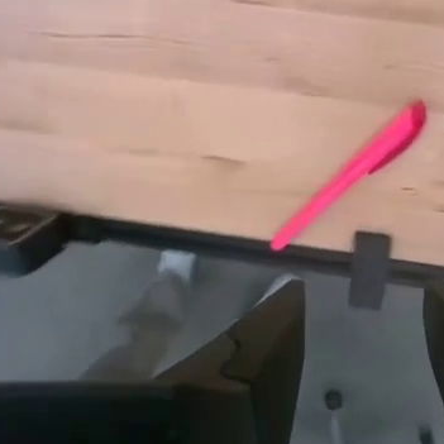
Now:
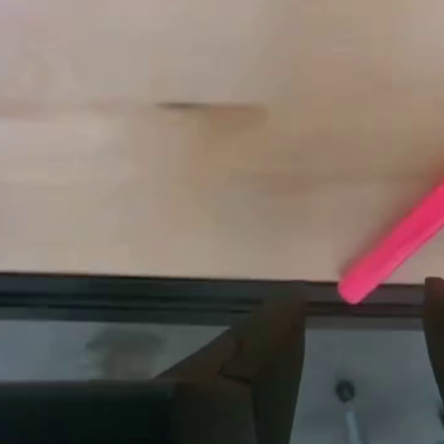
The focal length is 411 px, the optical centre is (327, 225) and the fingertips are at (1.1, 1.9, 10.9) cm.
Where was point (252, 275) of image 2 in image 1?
[231, 233]
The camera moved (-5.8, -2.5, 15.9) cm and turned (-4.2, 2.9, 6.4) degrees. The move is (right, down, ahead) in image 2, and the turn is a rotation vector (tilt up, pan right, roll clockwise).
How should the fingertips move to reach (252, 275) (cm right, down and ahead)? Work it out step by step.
In image 1: (231, 233)
Lens distortion: small
Corrected for the turn = (231, 233) rotated by (4.2, -2.9, -6.4) degrees = (209, 215)
Disparity in y = 215 - 275 = -60 px
Pixels from centre = 215 - 225 = -10 px
Depth = (focal length × move down - pixels from centre × move ahead) / disparity = (411 × (-2.5) - (-10) × 15.9) / (-60) = (-1027.5 - (-159)) / (-60) = -868.5 / (-60) = 14.5 cm
Right of the camera = (x - centre x) × depth / focal length = (252 - 327) × 14.5 / 411 = -2.6 cm
Down from the camera = (y - centre y) × depth / focal length = (275 - 225) × 14.5 / 411 = 1.8 cm
Offset = (right, down, depth) - fingertips = (-2.6, 1.8, 14.5) - (1.1, 1.9, 10.9) = (-3.7, -0.1, 3.6) cm
Between the fingers? no
